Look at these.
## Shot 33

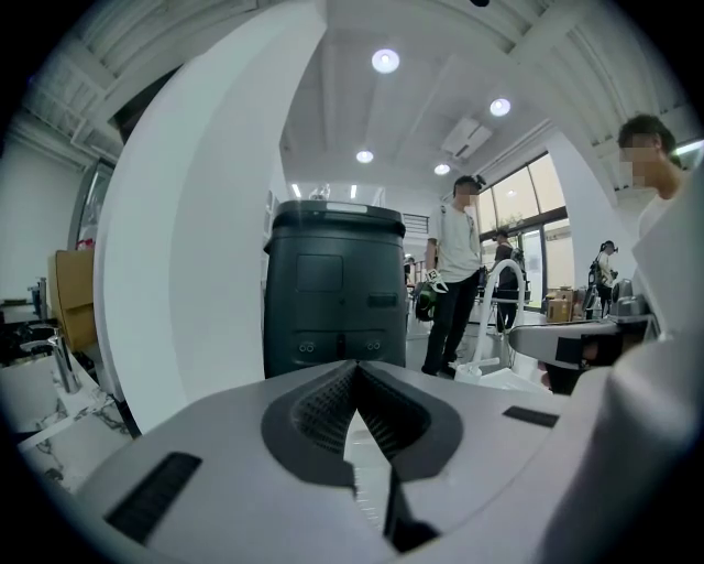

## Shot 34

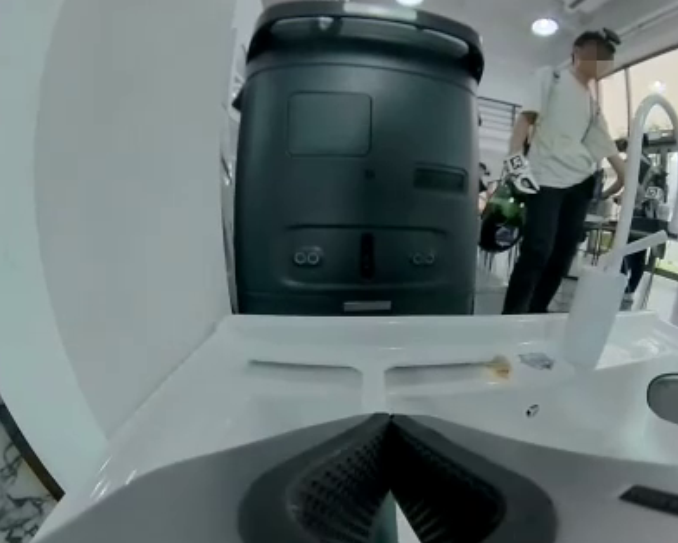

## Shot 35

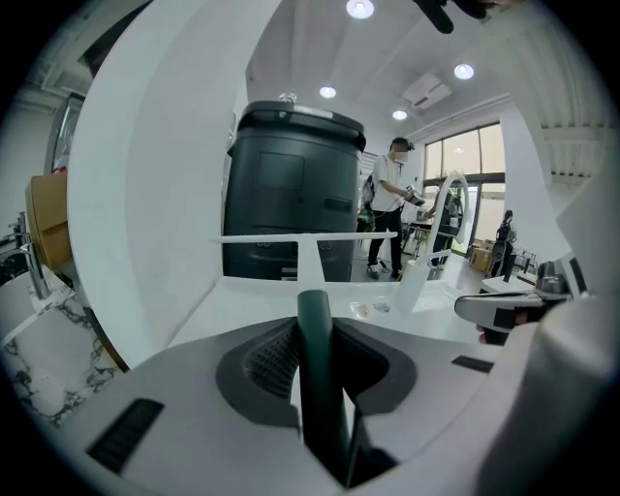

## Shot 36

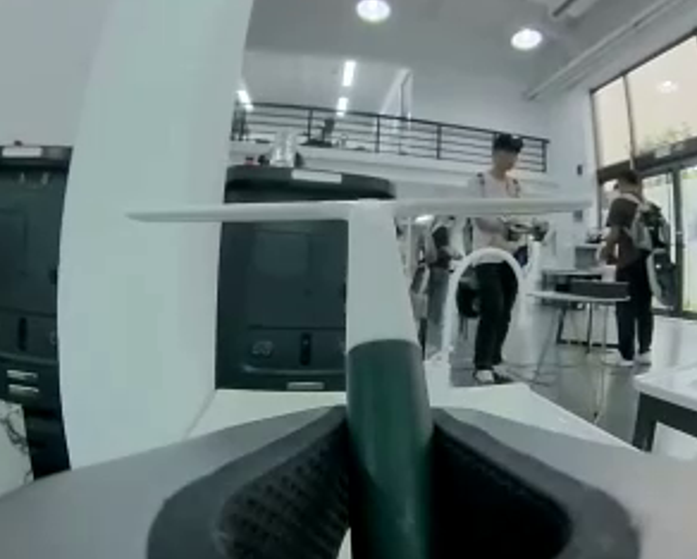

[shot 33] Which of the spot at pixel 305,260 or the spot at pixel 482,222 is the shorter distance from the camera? spot at pixel 305,260
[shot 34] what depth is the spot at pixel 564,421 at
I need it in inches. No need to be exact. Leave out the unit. 8
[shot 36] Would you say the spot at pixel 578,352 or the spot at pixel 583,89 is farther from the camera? spot at pixel 583,89
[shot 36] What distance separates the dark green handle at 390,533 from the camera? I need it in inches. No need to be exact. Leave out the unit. 3
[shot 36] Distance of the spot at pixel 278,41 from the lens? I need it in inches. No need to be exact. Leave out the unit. 195
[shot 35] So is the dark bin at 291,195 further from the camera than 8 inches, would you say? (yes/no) yes
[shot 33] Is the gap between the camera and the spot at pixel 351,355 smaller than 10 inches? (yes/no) no
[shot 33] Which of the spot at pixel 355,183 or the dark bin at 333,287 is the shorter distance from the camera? dark bin at 333,287
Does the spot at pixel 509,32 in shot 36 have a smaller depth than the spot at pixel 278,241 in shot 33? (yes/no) no
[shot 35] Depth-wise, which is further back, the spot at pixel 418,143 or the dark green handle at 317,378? spot at pixel 418,143
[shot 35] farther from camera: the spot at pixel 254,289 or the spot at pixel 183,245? spot at pixel 254,289
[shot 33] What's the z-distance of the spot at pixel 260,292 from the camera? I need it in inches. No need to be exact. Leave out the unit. 14
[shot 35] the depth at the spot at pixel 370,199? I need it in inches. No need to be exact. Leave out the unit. 64
